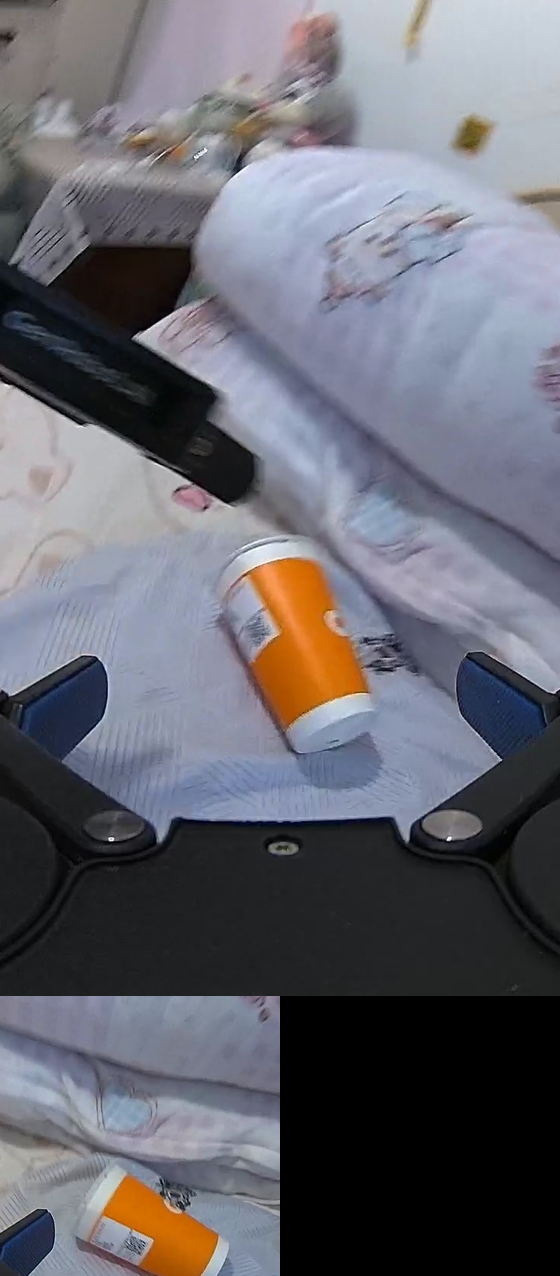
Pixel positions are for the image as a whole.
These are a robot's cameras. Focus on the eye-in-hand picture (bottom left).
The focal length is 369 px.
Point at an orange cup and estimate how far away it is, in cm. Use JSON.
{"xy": [155, 1230], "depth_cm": 31.1}
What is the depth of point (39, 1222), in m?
0.119
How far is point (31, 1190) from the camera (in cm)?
37.2
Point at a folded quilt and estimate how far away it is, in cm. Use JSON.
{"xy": [123, 1020], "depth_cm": 34.4}
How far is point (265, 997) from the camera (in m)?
0.322
